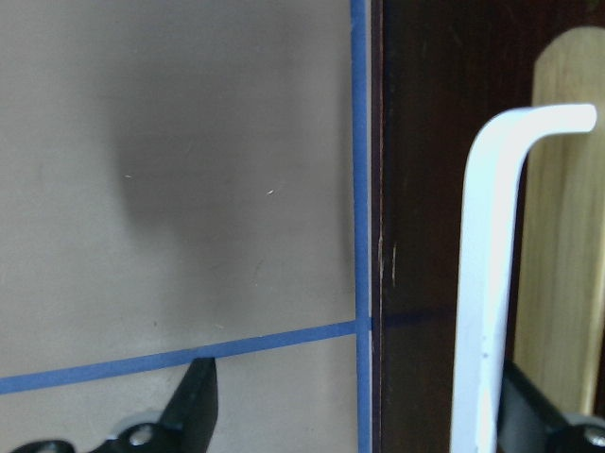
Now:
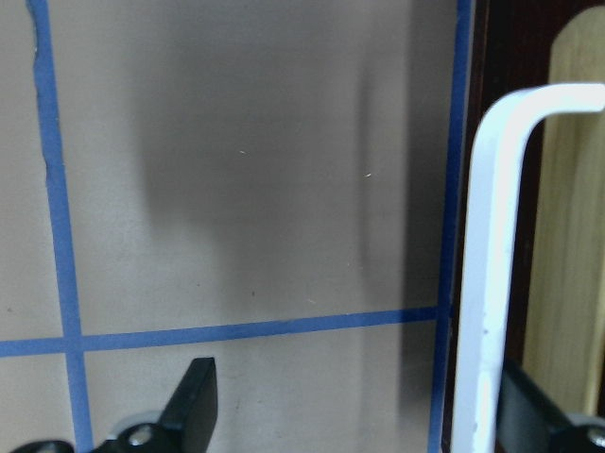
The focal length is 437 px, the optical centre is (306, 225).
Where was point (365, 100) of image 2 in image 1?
[260, 114]
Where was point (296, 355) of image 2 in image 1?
hidden
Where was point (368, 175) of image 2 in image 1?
[270, 191]
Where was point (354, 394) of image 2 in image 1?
[274, 417]
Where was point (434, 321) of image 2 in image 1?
[353, 335]
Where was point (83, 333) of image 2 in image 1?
out of view
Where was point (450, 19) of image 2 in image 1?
[345, 26]
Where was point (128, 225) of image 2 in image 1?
[6, 262]
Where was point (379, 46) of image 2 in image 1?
[271, 57]
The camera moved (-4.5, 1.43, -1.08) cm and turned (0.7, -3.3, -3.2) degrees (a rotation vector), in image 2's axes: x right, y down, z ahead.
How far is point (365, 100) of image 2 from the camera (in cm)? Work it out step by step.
In image 1: (260, 114)
Lens distortion: small
Without the rotation = (260, 114) rotated by (-0.7, 3.3, 3.2) degrees = (291, 118)
Shift in x = 291 - 365 = -74 px
Pixels from centre = 291 - 306 = -15 px
Depth = (focal length * move right - pixels from centre * move ahead) / shift = (437 * (-4.5) - (-15) * (-1.08)) / (-74) = (-1966.5 - 16.2) / (-74) = -1982.7 / (-74) = 26.8 cm
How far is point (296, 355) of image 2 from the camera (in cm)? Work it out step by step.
In image 1: hidden, so can't triangulate
Depth by eye ~ 29.3 cm
